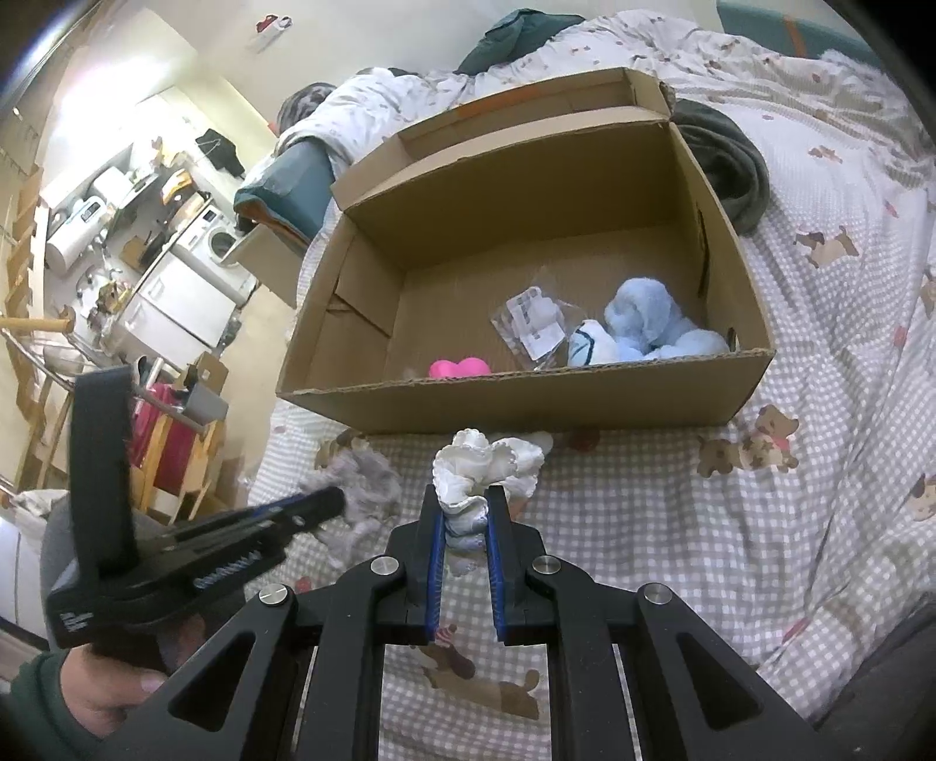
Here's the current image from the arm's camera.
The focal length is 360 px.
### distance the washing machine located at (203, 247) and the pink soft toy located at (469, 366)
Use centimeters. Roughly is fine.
299 cm

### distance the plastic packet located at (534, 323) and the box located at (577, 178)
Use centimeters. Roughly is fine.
12 cm

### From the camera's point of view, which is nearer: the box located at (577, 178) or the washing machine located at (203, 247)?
the box

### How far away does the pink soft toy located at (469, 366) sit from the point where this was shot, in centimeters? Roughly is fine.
25 cm

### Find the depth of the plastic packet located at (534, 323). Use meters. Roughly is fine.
0.25 m

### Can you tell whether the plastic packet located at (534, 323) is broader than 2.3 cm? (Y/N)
Y

